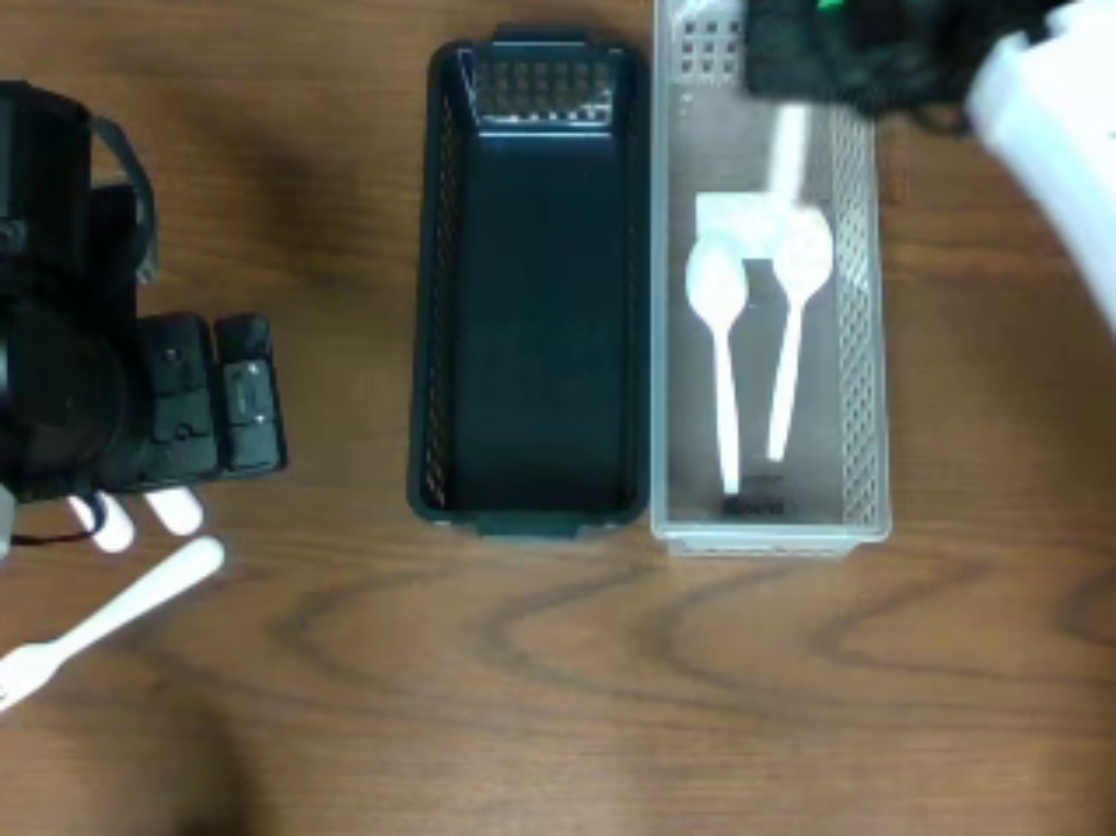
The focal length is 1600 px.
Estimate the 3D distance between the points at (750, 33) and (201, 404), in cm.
27.6
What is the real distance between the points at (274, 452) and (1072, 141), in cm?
32.4
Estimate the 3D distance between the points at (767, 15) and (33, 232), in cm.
32.0
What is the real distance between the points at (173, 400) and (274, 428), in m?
0.04
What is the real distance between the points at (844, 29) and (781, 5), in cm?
5.0
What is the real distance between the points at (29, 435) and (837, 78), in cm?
36.7
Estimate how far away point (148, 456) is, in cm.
61.8
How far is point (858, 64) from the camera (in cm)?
64.5
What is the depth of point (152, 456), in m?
0.62
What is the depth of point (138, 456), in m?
0.62
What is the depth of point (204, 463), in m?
0.62
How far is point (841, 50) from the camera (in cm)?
64.8
